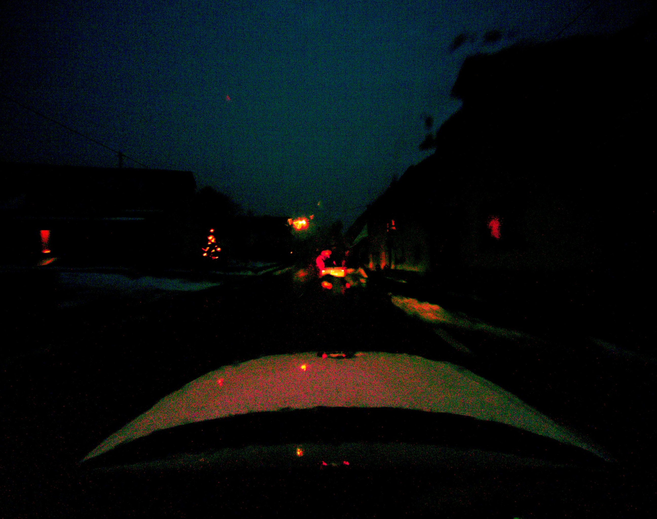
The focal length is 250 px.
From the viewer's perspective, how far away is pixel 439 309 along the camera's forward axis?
624cm

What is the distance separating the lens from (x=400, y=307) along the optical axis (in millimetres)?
7271

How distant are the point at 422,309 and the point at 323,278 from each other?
382 inches

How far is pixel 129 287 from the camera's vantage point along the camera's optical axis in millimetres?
11224

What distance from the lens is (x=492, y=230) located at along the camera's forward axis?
1085 cm

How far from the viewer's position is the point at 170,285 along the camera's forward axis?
41.2ft

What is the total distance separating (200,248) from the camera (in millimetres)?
29692

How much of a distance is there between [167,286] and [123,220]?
10599 millimetres

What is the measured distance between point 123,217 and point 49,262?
5.74 metres

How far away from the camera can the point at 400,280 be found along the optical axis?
47.6 ft

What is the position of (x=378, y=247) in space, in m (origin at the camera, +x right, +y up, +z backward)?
(4.62, 1.06, -25.31)

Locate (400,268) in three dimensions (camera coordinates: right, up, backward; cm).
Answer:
(514, -80, -1866)

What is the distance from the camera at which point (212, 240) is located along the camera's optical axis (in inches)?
1001

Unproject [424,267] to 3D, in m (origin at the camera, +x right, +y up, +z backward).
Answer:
(5.42, -0.54, -14.57)

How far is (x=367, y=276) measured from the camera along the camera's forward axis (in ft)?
60.5

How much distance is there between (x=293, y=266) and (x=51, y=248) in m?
22.3
